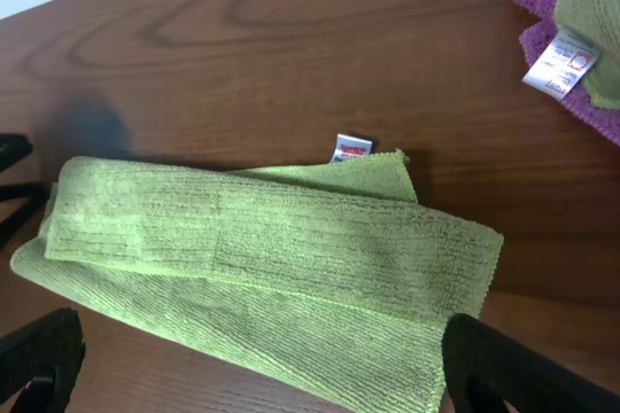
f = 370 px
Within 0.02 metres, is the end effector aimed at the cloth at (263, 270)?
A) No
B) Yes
A) No
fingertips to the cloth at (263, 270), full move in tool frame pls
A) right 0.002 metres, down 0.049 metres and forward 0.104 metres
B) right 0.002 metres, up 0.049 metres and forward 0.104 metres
A) right 0.002 metres, down 0.049 metres and forward 0.104 metres
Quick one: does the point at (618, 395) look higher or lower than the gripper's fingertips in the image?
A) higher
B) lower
B) lower
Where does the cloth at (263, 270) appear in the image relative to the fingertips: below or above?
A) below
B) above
B) above
